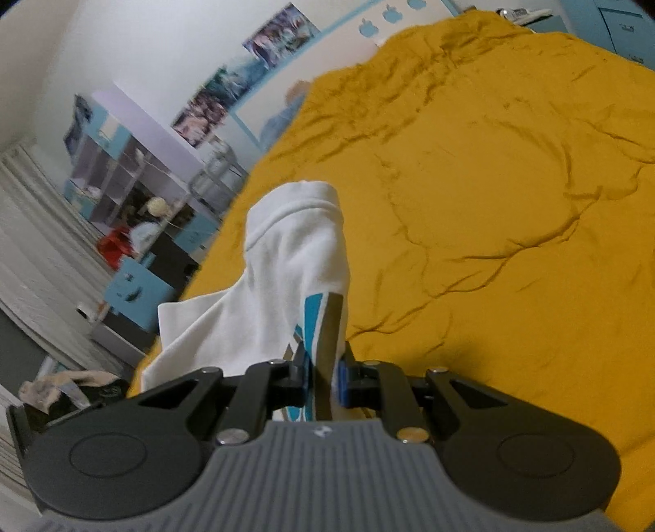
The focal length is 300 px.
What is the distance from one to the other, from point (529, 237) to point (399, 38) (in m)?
1.404

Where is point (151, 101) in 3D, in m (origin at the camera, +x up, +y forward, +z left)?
(1.374, 1.827, 1.359)

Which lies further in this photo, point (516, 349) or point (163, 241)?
point (163, 241)

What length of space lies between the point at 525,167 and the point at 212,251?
1.046 m

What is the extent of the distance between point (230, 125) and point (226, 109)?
0.441 ft

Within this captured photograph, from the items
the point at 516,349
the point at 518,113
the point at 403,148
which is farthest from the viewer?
the point at 403,148

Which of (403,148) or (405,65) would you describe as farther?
(405,65)

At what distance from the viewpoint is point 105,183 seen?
215.5 cm

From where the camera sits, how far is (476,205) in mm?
373

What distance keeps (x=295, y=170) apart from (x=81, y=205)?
2.588 meters

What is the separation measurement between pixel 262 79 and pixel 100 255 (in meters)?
2.272

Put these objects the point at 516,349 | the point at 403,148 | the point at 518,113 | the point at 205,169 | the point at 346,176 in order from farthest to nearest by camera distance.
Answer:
the point at 205,169
the point at 346,176
the point at 403,148
the point at 518,113
the point at 516,349

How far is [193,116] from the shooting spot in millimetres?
1921

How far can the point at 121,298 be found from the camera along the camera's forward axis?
1.778 m

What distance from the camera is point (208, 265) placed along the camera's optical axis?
105.4cm

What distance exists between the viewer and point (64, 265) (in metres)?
2.119

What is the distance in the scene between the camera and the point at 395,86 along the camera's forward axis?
1029 millimetres

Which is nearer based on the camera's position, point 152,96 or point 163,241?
point 152,96

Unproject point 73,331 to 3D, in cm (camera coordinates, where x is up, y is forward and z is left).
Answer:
(-48.6, 199.7, 222.3)

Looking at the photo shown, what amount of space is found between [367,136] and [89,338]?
2733mm

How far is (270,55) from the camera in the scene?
1563 millimetres

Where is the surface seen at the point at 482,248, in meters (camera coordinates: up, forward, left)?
(0.034, 0.327, -0.186)

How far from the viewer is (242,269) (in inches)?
32.67
